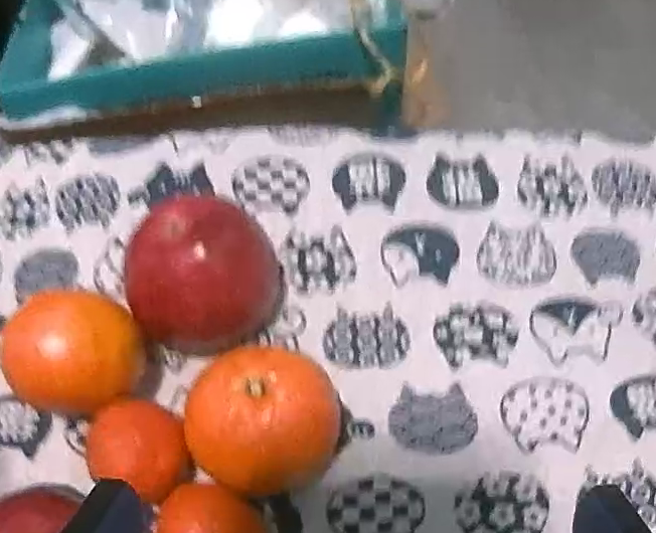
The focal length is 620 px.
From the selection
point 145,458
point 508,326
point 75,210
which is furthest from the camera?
point 75,210

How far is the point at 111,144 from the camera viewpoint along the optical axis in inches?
13.75

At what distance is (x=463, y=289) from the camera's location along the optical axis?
0.307m

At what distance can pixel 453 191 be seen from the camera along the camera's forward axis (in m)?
0.327

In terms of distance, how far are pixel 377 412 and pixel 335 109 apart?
317 millimetres

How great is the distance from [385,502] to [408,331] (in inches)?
3.36

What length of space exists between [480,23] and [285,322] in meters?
1.033

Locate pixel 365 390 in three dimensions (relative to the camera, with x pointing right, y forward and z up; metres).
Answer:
(0.017, 0.280, -0.057)

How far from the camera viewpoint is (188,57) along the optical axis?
18.09 inches

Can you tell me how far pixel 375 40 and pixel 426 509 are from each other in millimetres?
362

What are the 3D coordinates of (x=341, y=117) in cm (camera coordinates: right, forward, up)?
(1.1, 52.7, 12.9)

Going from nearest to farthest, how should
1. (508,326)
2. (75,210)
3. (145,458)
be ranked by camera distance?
(145,458) → (508,326) → (75,210)

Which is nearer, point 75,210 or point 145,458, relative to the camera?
point 145,458

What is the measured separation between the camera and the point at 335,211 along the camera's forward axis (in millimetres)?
328

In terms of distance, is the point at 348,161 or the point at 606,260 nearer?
the point at 606,260

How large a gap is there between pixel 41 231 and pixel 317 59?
0.257 m

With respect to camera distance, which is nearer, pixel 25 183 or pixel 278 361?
pixel 278 361

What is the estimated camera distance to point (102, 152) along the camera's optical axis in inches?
13.59

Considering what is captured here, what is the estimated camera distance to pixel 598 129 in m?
0.946

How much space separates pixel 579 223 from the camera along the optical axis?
1.050ft

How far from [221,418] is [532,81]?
38.21 inches

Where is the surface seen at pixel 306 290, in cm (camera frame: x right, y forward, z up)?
(-1.1, 31.1, -1.2)

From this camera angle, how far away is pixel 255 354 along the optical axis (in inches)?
9.40
